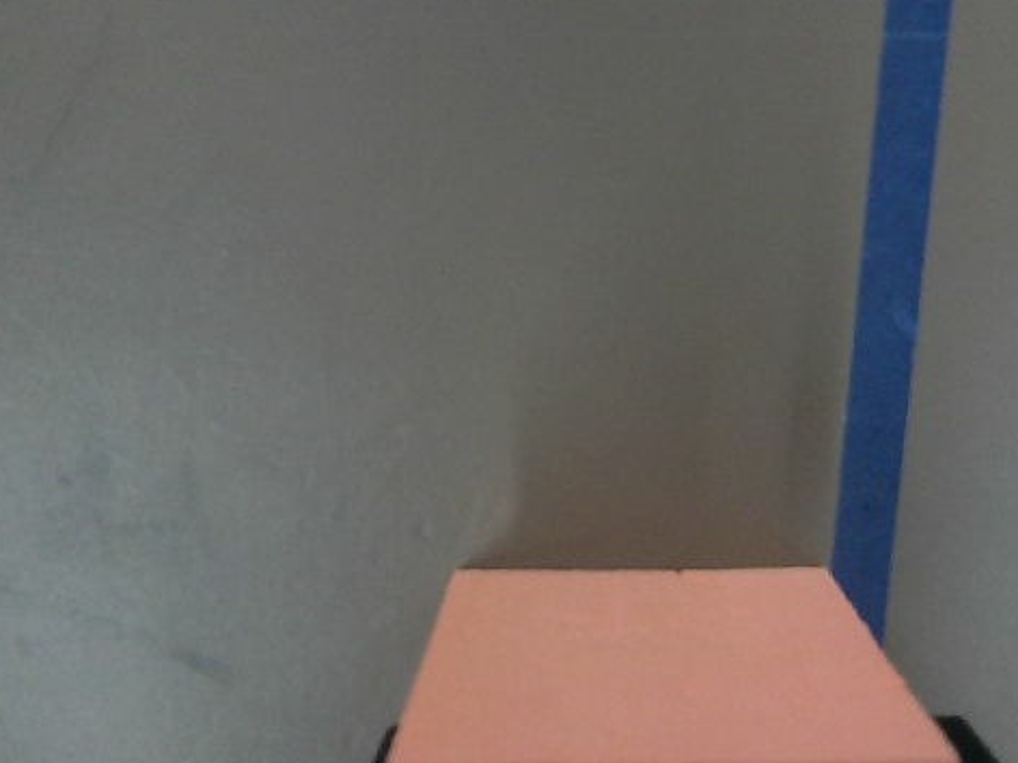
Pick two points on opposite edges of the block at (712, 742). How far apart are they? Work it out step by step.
Actual size ≈ 6.3 cm
Edge pixels: (395, 742), (945, 742)
Size in the image = 945 - 395 = 550 px
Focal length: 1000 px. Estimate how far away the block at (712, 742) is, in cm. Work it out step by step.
Distance = focal length · actual size / size in the image = 1000 · 6.3 / 550 = 11.5 cm
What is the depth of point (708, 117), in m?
0.151
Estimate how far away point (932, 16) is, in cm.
14.9
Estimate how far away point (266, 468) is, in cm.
15.9
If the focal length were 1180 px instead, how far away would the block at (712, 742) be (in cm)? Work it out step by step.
Distance = focal length · actual size / size in the image = 1180 · 6.3 / 550 = 13.5 cm
